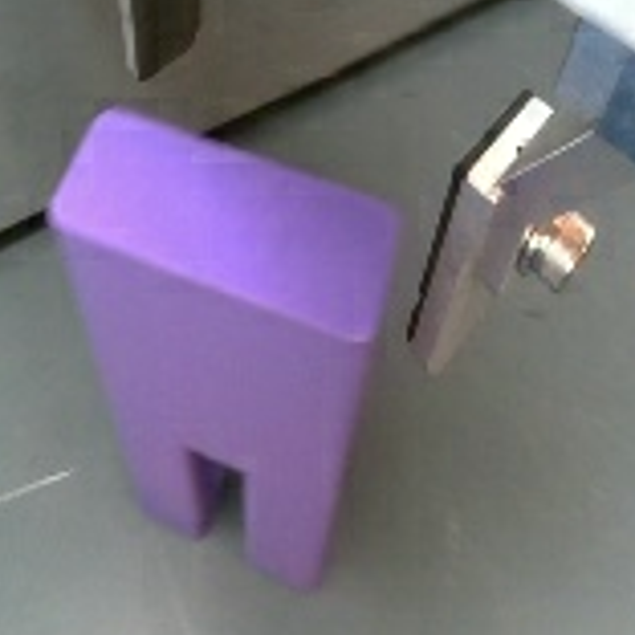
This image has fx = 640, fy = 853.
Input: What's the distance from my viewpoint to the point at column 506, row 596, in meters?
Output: About 0.18 m.
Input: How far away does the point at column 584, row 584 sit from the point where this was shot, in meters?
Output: The point at column 584, row 584 sits about 0.18 m away.
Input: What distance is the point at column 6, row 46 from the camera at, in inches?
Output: Around 8 in.
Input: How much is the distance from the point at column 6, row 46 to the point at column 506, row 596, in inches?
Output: It comes to 8 in.
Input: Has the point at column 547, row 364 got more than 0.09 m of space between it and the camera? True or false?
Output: true
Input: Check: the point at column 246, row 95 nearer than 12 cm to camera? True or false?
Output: false
